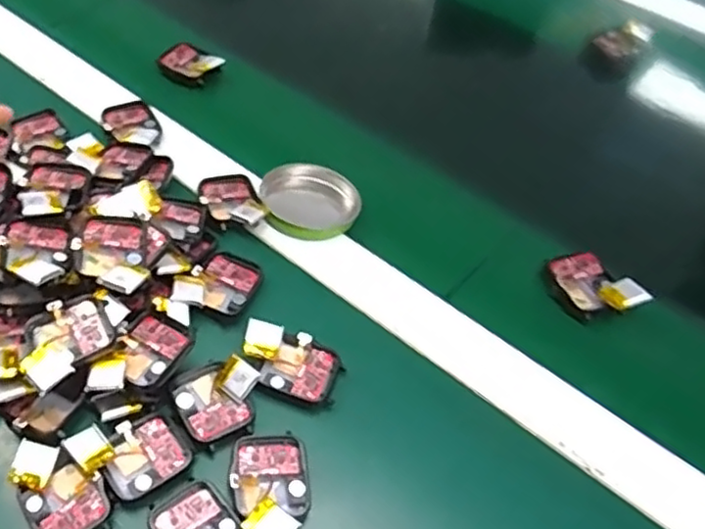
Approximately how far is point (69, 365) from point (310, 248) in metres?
0.177

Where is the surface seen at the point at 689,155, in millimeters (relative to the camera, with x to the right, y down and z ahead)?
(527, -170, 1197)

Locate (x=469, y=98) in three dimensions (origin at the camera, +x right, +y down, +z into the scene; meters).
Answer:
(0.223, -0.329, 1.433)

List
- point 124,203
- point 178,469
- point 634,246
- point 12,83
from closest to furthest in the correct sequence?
point 178,469 < point 124,203 < point 12,83 < point 634,246

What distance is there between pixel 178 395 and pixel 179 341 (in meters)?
0.029

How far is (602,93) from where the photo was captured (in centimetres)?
126.8

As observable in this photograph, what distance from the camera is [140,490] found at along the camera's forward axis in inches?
12.27

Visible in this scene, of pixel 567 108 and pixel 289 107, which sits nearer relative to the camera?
pixel 289 107

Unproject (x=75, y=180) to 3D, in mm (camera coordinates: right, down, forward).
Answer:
(-166, -50, 388)

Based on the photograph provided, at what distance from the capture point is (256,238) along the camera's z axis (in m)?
0.435

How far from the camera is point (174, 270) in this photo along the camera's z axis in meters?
0.375

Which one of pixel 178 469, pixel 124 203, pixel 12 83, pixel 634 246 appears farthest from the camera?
pixel 634 246

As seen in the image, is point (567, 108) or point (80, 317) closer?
point (80, 317)

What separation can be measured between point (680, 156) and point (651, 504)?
0.972 m

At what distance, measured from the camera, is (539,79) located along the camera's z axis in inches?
52.51

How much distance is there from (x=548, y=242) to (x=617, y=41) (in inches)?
10.21

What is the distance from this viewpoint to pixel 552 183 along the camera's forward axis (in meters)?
1.357

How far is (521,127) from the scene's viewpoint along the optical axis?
136.6 centimetres

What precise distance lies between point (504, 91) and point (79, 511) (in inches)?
48.67

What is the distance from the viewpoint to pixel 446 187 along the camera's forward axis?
1.692 ft

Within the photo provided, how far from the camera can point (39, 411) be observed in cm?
33.2

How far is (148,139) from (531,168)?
104.3cm

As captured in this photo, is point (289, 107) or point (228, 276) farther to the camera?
point (289, 107)
